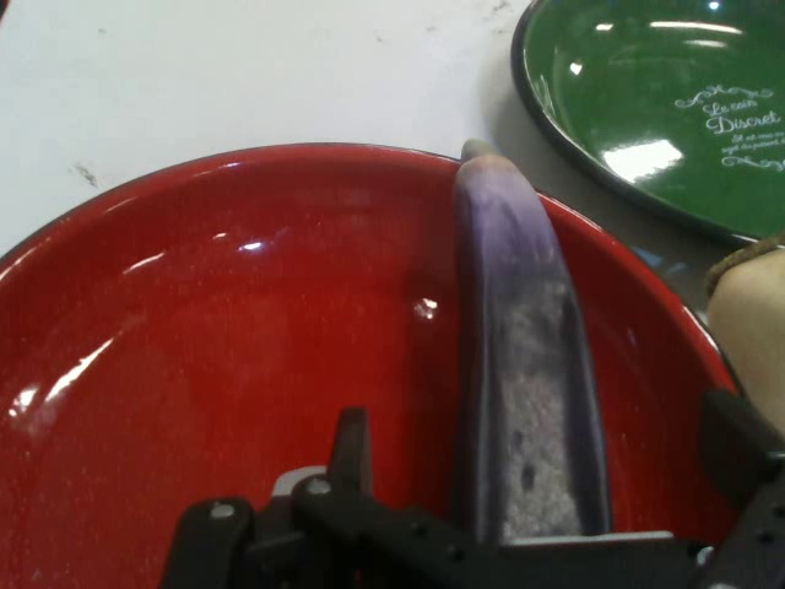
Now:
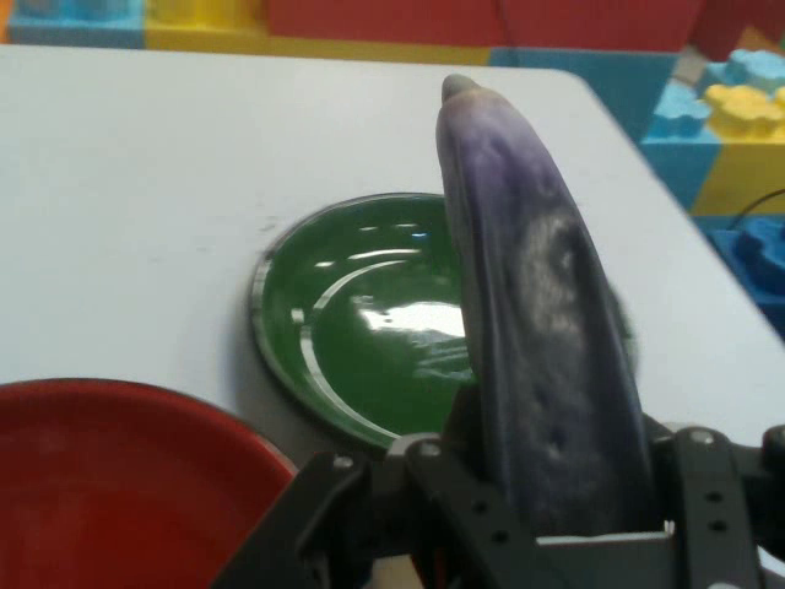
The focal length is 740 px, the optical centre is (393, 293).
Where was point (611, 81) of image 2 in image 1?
out of view
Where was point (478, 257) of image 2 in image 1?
moved
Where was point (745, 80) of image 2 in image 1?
out of view
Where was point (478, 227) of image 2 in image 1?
moved
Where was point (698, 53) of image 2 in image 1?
out of view
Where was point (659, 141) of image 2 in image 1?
out of view
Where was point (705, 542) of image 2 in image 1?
on the gripper
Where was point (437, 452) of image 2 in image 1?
on the gripper
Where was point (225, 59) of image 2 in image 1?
out of view
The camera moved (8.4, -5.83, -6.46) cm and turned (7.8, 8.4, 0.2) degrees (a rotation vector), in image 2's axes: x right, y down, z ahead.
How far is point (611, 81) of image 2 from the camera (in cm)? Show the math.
Match in image 1: out of view, so can't triangulate
Estimated depth ≈ 110.6 cm
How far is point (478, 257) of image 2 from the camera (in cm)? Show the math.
Match in image 1: it moved, so can't triangulate
Estimated depth ≈ 16.2 cm
